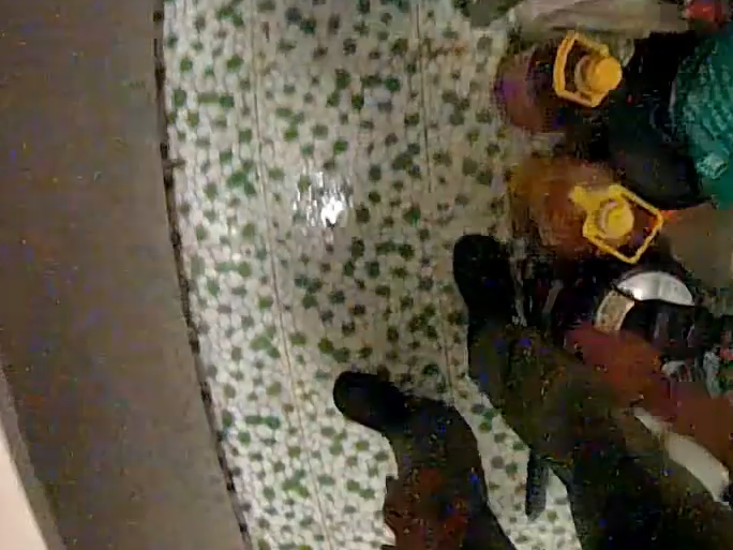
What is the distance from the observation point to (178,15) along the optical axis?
104.0 centimetres

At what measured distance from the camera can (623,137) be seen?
1.013 m

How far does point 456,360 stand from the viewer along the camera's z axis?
3.888 feet

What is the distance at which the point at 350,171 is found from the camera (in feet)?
3.720

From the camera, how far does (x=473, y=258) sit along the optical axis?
3.877 feet

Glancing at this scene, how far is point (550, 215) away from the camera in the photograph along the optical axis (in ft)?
3.637

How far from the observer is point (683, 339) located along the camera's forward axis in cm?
97.0

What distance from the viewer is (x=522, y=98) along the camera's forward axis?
1.097 meters

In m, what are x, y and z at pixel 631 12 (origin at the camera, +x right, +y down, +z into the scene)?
(0.367, -0.379, 0.838)

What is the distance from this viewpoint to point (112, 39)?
0.968 meters
